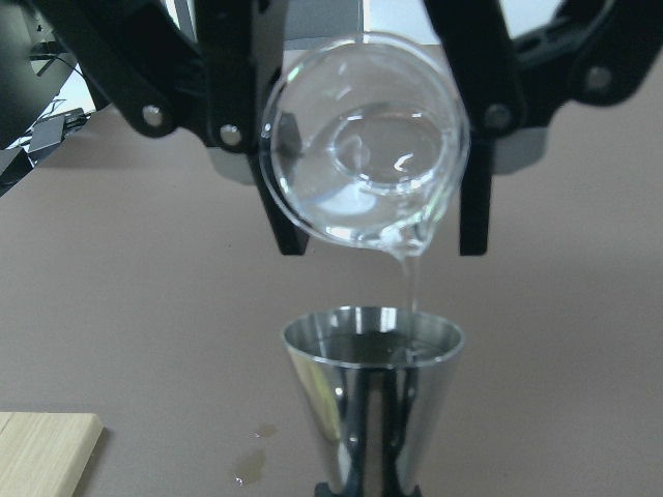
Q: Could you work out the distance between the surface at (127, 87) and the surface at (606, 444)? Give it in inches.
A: about 14.1in
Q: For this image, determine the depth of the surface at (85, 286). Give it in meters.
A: about 0.489m
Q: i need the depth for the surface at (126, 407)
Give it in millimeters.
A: about 370mm
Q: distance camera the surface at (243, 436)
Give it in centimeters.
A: about 34.5cm
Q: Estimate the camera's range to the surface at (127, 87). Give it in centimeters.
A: about 10.7cm
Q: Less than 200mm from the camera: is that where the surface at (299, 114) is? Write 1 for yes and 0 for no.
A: 1
